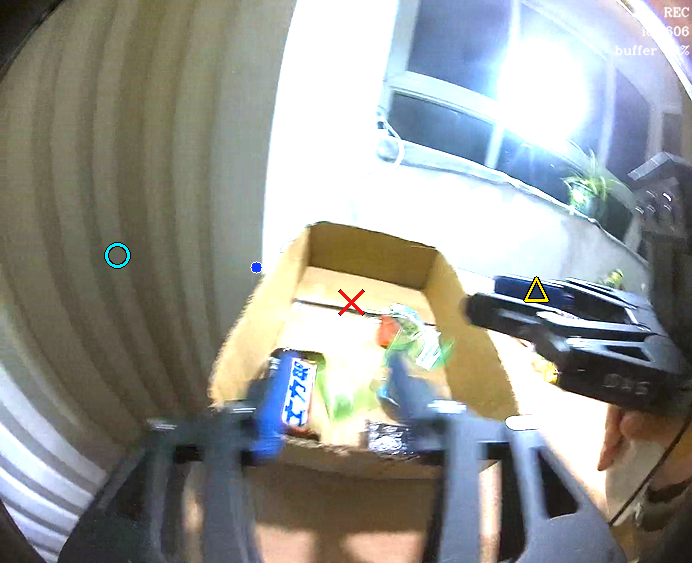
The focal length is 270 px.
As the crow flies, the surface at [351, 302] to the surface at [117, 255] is 24 centimeters.
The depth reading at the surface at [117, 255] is 17 centimeters.
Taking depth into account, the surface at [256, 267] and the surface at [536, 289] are 20 centimeters apart.
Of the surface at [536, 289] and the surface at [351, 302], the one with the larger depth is the surface at [351, 302].
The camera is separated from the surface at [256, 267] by 19 centimeters.
